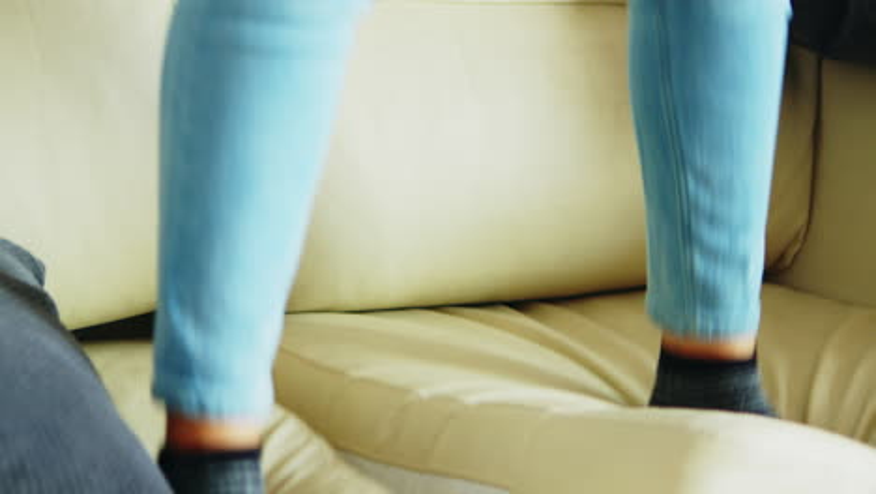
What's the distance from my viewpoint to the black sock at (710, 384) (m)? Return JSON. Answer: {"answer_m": 1.30}
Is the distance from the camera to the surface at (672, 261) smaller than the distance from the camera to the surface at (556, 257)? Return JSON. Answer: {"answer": true}
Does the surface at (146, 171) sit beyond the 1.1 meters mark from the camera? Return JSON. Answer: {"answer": true}
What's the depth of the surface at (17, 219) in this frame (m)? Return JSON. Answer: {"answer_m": 1.37}
